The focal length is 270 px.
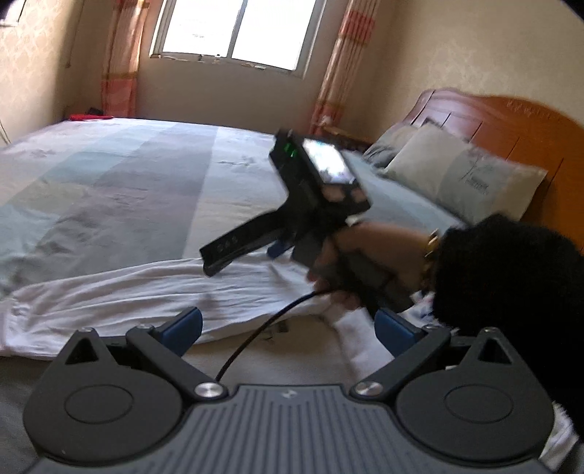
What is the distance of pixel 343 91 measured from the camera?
6.998 ft

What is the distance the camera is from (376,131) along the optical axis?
2154mm

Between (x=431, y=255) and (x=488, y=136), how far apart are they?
127.6 centimetres

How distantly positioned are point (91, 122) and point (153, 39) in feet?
4.68

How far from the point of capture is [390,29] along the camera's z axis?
188.8 cm

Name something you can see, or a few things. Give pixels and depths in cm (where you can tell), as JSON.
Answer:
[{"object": "white garment", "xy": [146, 291], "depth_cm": 26.9}, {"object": "black cable", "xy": [262, 328]}, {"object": "wooden headboard", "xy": [518, 124]}, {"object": "dark sleeve", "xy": [511, 277]}, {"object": "patchwork bedspread", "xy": [128, 189], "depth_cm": 46.2}, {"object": "window", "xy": [233, 33]}]

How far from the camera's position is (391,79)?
76.88 inches

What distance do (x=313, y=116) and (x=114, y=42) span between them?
1.96 meters

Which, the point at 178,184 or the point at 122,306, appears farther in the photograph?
the point at 178,184

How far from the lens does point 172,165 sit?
2.047 feet

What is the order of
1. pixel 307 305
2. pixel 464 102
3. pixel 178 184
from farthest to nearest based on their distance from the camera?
1. pixel 464 102
2. pixel 178 184
3. pixel 307 305

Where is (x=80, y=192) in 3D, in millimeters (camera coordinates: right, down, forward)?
(-408, -103, 409)

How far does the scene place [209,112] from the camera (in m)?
2.12

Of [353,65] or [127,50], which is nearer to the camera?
[127,50]

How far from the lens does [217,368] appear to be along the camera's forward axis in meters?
0.22

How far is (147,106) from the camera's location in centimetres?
195.1

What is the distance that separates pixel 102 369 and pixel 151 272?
0.26 meters

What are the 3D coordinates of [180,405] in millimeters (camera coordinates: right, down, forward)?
(-25, 38, 52)
